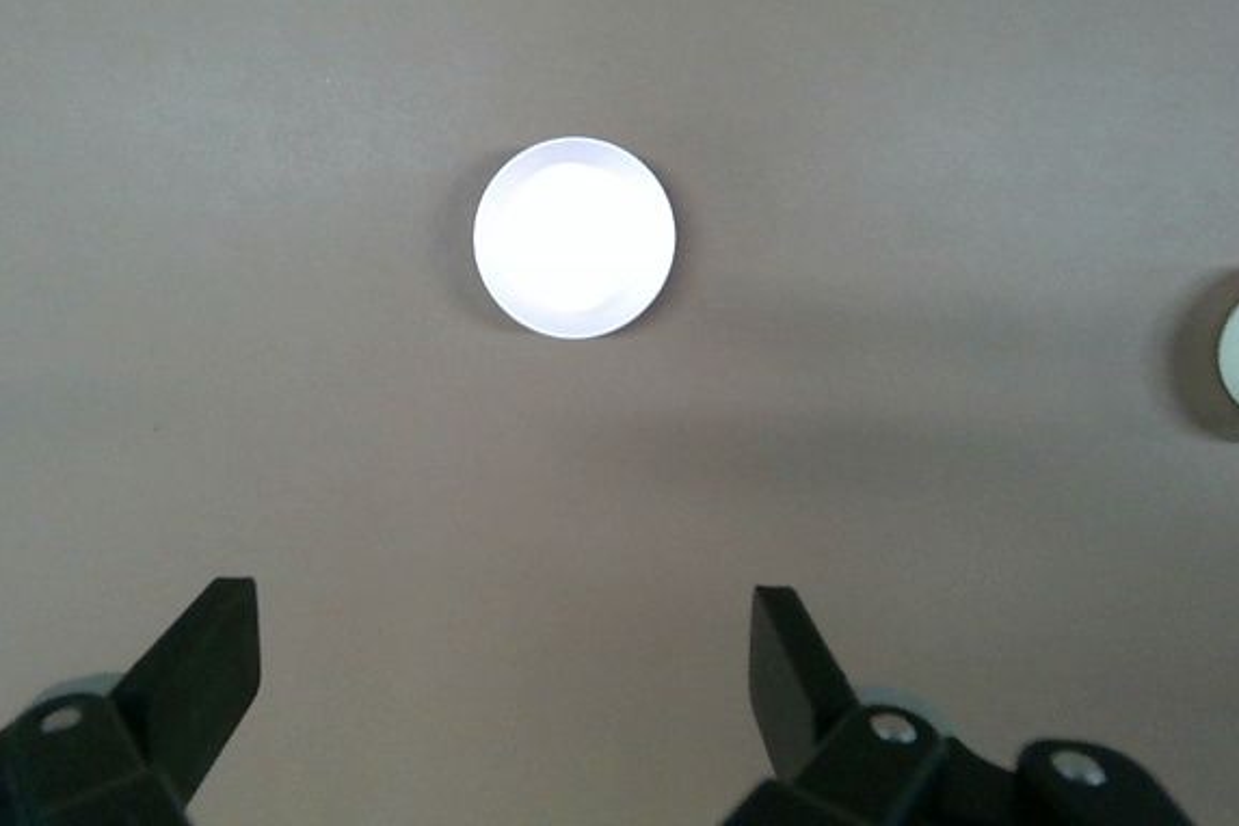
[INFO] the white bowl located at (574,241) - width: 12.5 cm.
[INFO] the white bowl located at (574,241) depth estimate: 54.2 cm.
